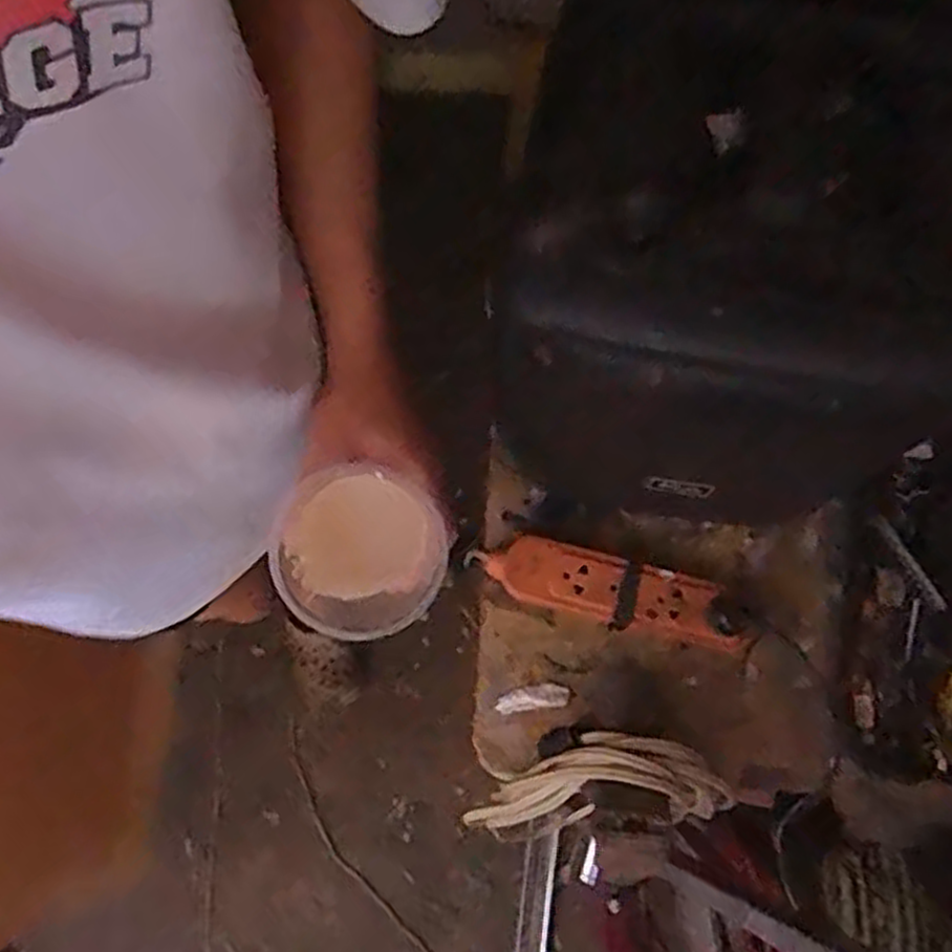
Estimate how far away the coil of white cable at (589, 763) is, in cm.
64.9
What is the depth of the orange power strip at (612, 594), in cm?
65.7
